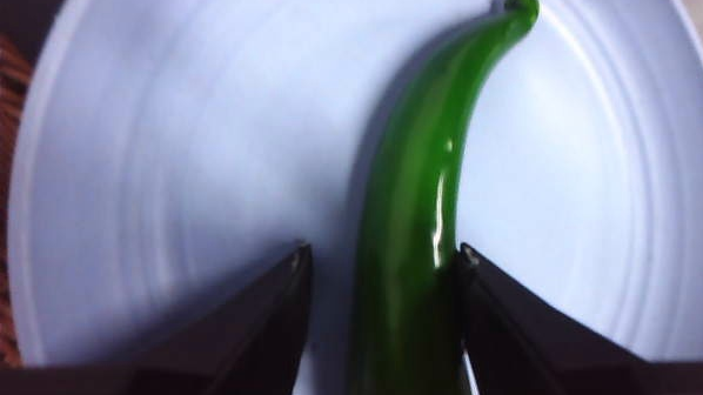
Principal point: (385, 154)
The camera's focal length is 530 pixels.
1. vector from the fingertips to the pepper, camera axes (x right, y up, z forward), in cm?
[0.5, -2.1, -1.7]
